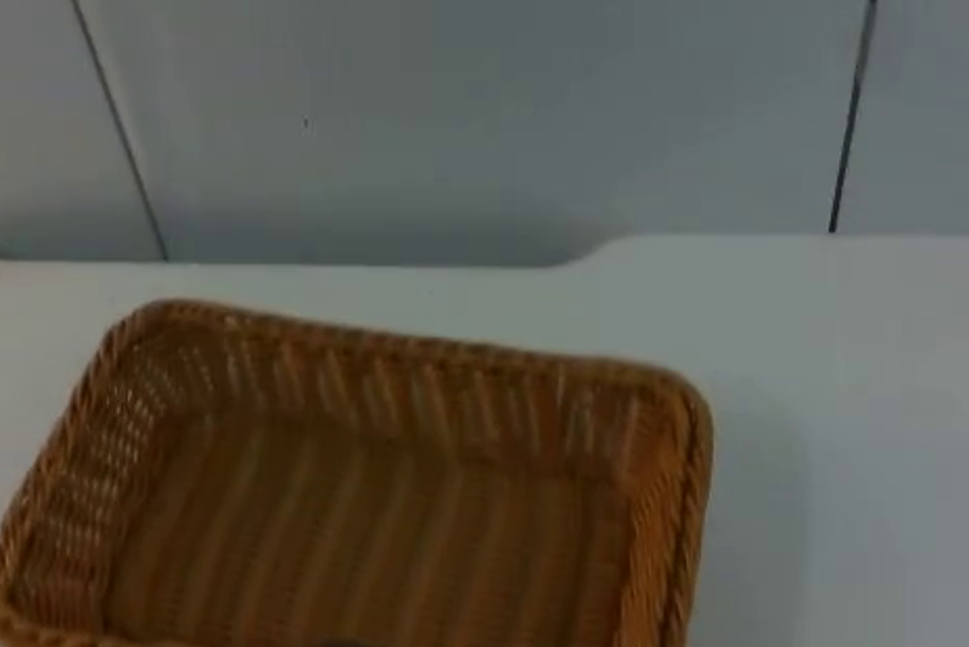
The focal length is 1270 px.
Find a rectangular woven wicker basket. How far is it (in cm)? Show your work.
Position in the image: (254, 486)
Edge pixels: (44, 449), (692, 588)
Apparent span = √((692 − 44)² + (588 − 449)²) = 663 px
Physical span ≈ 30.2 cm
Depth = focal length × physical span ÷ apparent span = 1270 × 30.2 ÷ 663 = 57.8 cm
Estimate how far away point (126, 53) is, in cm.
69.4
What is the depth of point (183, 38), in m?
0.682
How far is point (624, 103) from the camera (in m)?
0.677
